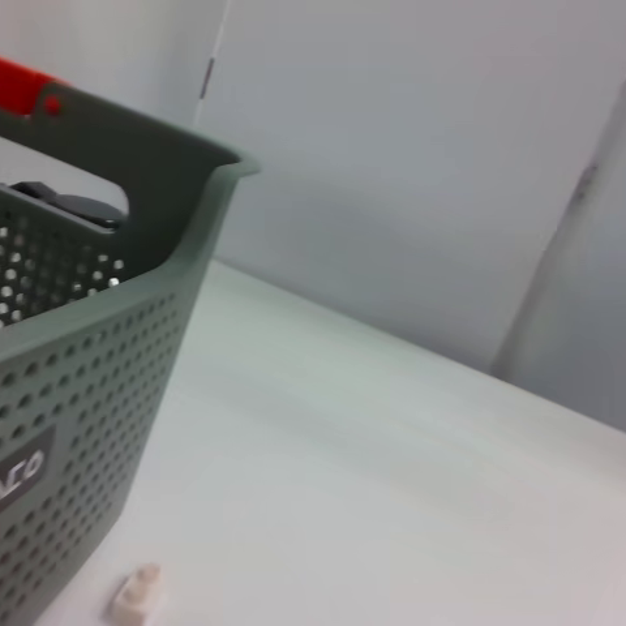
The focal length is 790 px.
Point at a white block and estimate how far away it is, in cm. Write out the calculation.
Pixel: (136, 596)
Opposite edges: (121, 585), (153, 603)
Size in pixels = sqrt((153 - 121)**2 + (603 - 585)**2) = 37 px
Real size ~ 1.6 cm
Depth = focal length * real size / size in pixels = 790 * 1.6 / 37 = 34.2 cm
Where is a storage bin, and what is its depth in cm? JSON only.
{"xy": [1, 431], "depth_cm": 22.1}
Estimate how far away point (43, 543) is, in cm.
28.4
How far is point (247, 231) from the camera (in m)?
0.871
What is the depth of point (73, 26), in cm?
61.3
